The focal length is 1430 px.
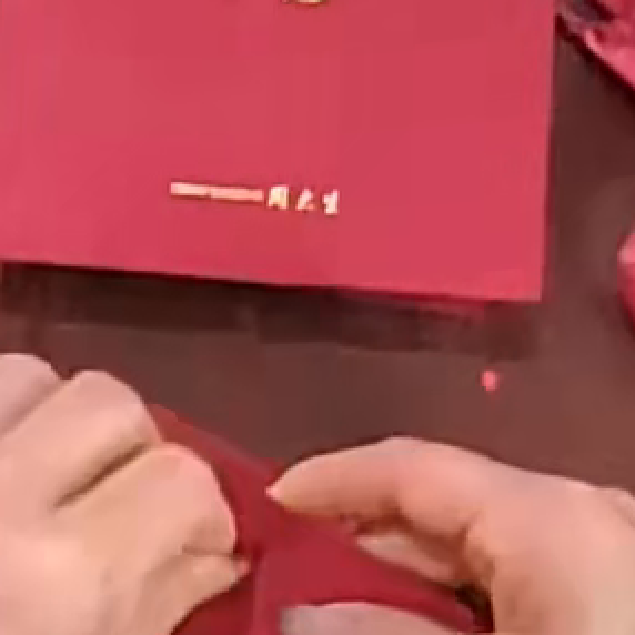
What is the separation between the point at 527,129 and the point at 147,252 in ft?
0.326

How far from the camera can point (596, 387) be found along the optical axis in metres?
0.380

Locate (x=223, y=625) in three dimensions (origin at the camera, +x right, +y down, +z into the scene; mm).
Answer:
(-21, 69, 319)

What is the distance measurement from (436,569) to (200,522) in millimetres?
56

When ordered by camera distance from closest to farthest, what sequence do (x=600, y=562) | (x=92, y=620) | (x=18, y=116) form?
(x=92, y=620), (x=600, y=562), (x=18, y=116)

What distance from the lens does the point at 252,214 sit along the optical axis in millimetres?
355

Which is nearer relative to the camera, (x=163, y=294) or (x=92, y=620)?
(x=92, y=620)

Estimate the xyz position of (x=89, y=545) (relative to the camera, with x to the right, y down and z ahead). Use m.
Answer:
(-0.040, 0.040, 0.247)

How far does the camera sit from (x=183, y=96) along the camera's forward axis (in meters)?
0.357

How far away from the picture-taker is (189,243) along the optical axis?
0.353m

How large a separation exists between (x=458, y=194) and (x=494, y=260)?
19 millimetres

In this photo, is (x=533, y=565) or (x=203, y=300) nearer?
(x=533, y=565)

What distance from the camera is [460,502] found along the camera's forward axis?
0.285 meters

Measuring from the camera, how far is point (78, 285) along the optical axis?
0.363 m

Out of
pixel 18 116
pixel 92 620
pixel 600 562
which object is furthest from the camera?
pixel 18 116

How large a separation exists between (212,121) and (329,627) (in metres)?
0.128

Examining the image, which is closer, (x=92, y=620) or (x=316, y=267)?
(x=92, y=620)

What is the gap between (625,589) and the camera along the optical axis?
0.270 meters

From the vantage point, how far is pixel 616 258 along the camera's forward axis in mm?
382

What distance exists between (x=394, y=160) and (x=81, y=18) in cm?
8.6

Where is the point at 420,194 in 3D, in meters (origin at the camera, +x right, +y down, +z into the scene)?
(0.025, -0.030, 0.359)

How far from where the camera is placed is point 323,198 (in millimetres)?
356
